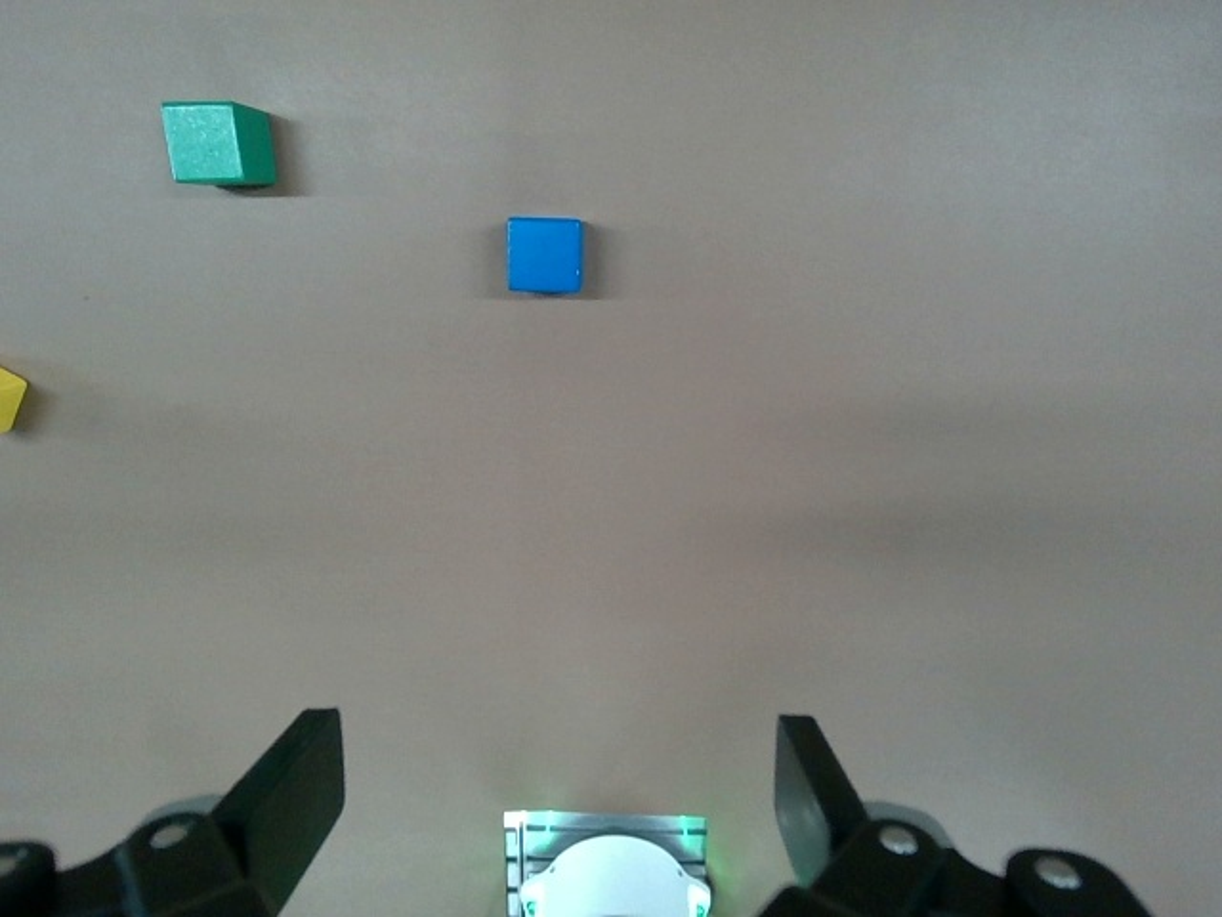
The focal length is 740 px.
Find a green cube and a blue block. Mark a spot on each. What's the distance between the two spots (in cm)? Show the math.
Green cube: at (218, 142), depth ≈ 48.9 cm
Blue block: at (541, 243), depth ≈ 51.0 cm
Offset in the image plane ≈ 22.3 cm
Depth offset = 51.0 - 48.9 = 2.1 cm
Straight-line distance = √(offset in the image plane² + depth offset²) = √(22.3² + 2.1²) = 22.4 cm
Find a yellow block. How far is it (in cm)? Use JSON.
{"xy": [10, 383], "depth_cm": 58.0}
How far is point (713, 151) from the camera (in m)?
0.532
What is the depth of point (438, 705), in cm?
67.8
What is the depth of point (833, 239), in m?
0.549
